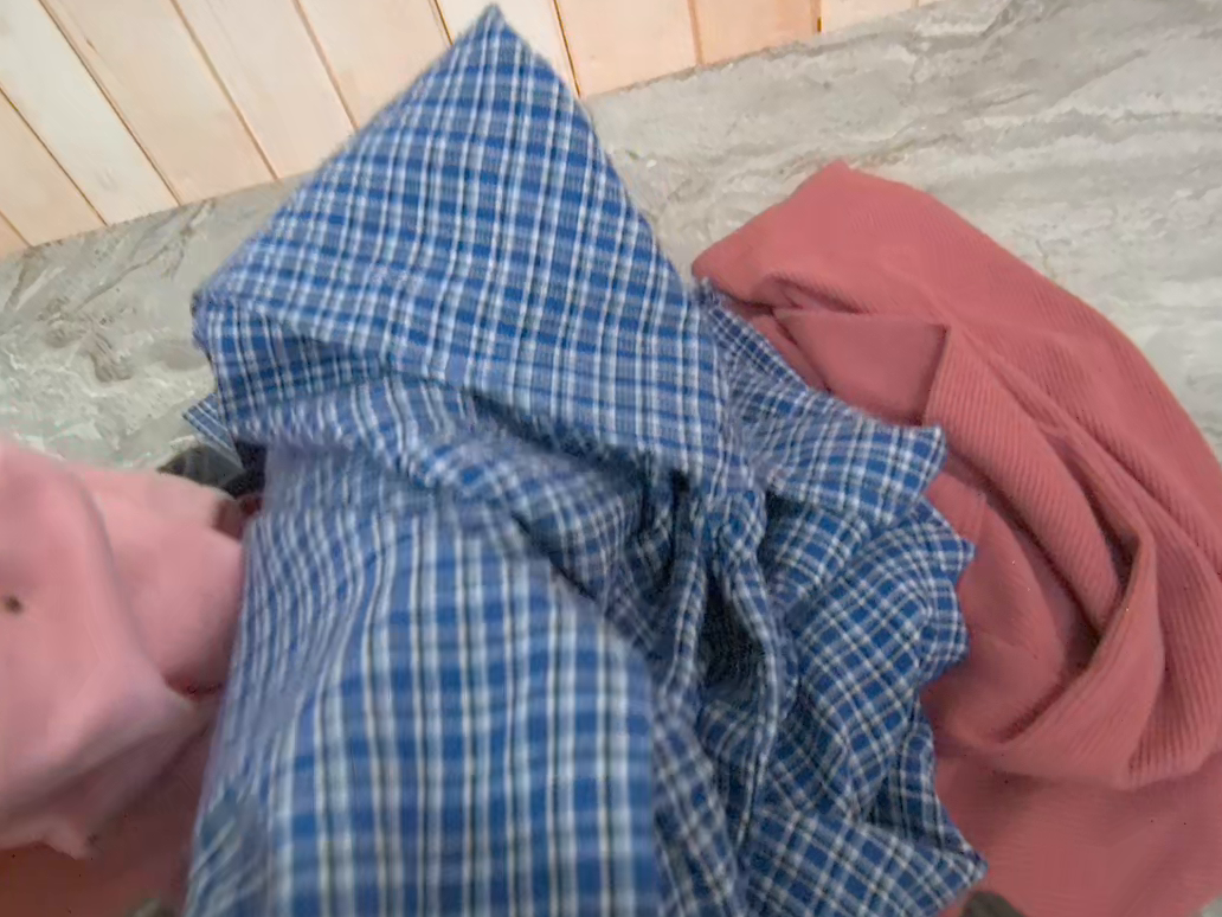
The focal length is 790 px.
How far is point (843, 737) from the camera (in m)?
0.165
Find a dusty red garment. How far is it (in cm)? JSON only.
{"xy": [1093, 710], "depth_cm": 17.8}
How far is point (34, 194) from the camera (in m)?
0.552
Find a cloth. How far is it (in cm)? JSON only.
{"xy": [462, 309], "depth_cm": 15.7}
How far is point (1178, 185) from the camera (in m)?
0.295
